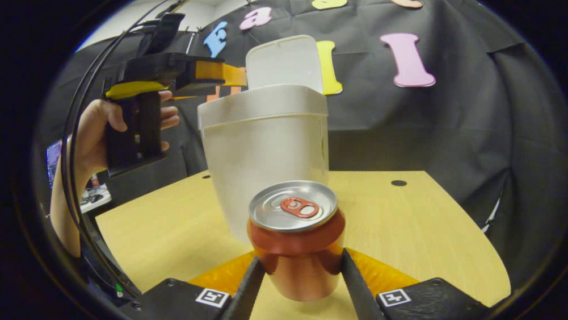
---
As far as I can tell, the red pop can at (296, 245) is 86 mm from the camera.
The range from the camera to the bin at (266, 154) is 243 mm.
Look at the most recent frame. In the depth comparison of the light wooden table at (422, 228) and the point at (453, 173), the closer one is the light wooden table at (422, 228).
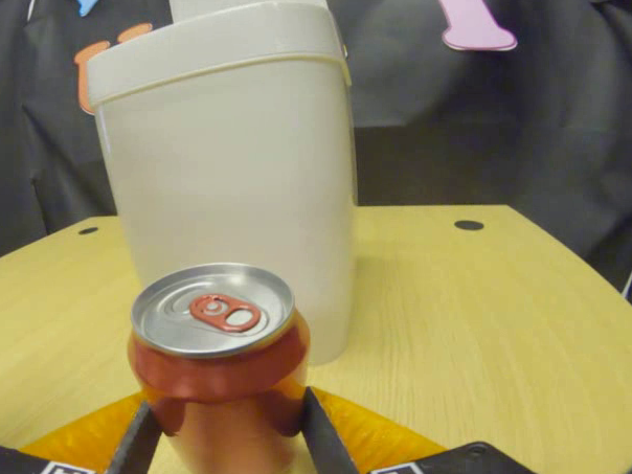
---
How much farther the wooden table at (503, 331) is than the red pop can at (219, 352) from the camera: 184 mm.
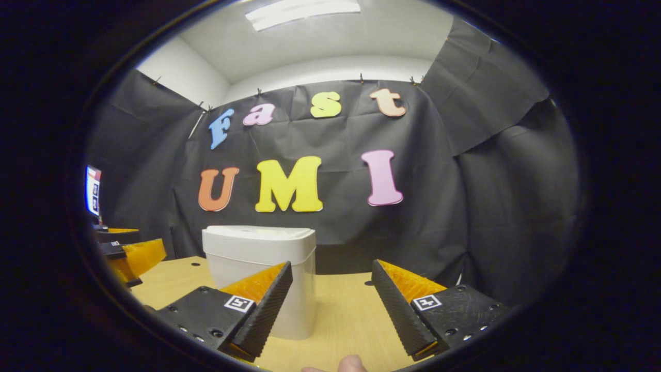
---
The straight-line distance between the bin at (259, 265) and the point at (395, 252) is 641 mm.
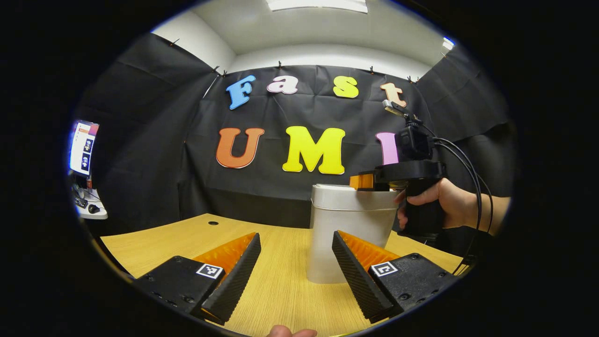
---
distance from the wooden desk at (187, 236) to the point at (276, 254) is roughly 373 mm
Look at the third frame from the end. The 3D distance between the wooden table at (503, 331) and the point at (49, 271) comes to 694 mm.
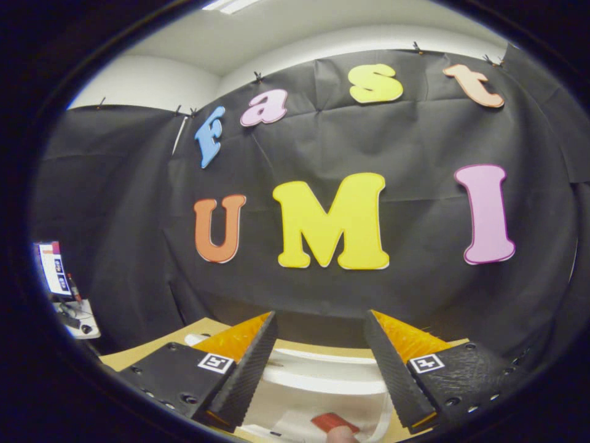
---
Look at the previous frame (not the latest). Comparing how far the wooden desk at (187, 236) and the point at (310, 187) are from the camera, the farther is the point at (310, 187).
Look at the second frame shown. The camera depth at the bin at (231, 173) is 205 mm.
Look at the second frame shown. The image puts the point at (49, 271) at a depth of 466 mm.
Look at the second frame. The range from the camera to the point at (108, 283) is 413 mm.
